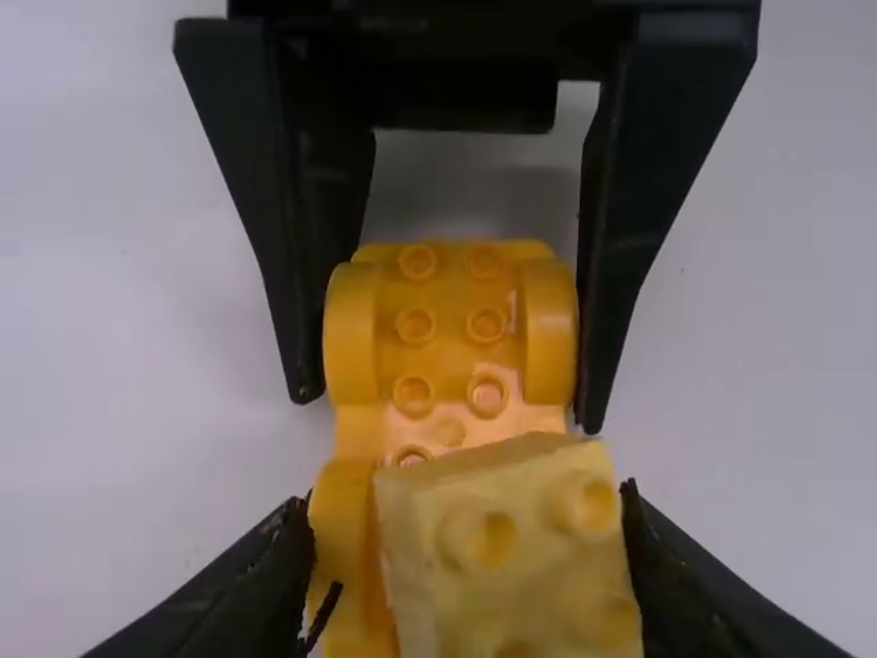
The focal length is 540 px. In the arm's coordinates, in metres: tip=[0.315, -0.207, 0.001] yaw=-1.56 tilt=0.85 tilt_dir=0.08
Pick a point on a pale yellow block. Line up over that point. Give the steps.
Pale yellow block: at (507, 564)
Where the gripper would land: (452, 528)
Offset right in the image ≈ 0.009 m
Offset up in the image ≈ -0.005 m
Image right, in the arm's axes = (cos(yaw), sin(yaw)) = (cos(-1.56), sin(-1.56)) = (0.011, -1.000)
Image up, in the arm's axes = (-sin(yaw), cos(yaw)) = (1.000, 0.011)
Move = offset right × image right + offset up × image up = 0.009 × (0.011, -1.000) + (-0.005) × (1.000, 0.011) = (-0.005, -0.009) m
Target = tip + move = (0.315, -0.207) + (-0.005, -0.009) = (0.310, -0.216) m
Distance to move = √((-0.005)² + (-0.009)²) = 0.010 m
Lined up already (within 0.02 m)? 0.010 < 0.02, so yes
